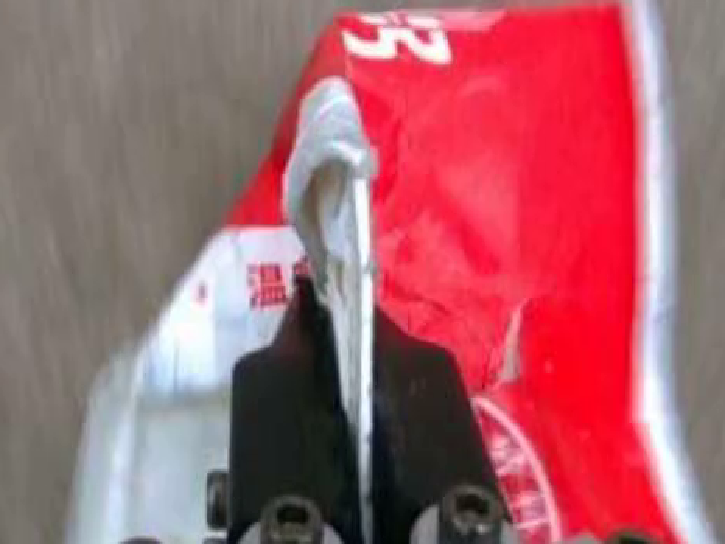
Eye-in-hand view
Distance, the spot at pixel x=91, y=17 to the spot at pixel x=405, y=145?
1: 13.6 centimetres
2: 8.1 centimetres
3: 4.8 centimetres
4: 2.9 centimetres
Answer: 2
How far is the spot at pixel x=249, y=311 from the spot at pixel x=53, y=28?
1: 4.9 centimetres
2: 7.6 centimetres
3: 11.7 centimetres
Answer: 2
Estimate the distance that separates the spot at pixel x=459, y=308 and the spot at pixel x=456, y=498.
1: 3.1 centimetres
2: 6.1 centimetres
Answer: 2
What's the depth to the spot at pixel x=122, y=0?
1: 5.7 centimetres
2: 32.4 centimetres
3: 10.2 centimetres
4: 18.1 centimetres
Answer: 4
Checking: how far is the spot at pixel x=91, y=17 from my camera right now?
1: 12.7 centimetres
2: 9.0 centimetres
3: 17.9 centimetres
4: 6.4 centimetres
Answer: 3
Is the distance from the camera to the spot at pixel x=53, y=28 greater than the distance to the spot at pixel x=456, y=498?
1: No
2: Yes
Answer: 2
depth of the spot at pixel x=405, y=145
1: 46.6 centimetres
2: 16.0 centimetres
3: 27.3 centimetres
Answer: 2
